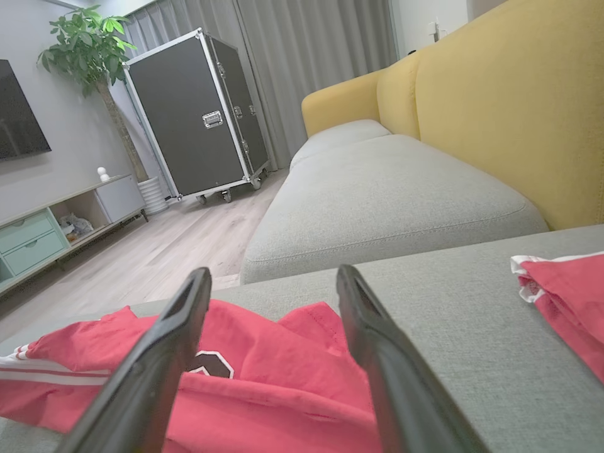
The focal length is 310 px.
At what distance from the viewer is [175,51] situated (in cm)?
233.5

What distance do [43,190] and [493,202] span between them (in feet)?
9.70

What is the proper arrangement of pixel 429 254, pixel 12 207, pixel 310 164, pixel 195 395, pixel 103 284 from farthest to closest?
1. pixel 12 207
2. pixel 103 284
3. pixel 310 164
4. pixel 429 254
5. pixel 195 395

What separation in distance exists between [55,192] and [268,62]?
2.40 m

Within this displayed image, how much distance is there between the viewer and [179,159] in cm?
262.5

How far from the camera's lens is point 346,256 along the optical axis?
581 millimetres

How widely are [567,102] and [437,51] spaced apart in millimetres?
771

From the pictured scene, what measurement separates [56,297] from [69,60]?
7.304 feet

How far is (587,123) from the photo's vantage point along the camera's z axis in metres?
0.47

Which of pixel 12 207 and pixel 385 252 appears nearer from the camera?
pixel 385 252

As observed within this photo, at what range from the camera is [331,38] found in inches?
126.80

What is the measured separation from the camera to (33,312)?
1547 millimetres

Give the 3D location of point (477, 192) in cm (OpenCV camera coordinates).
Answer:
(32.2, -6.2, 61.0)

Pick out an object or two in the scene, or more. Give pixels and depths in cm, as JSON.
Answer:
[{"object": "garment", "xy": [270, 384], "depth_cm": 20.6}]

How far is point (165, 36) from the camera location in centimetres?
332.7

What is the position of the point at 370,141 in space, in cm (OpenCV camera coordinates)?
(29.2, -36.7, 141.7)

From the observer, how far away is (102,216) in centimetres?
245.4

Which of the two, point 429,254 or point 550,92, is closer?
point 429,254
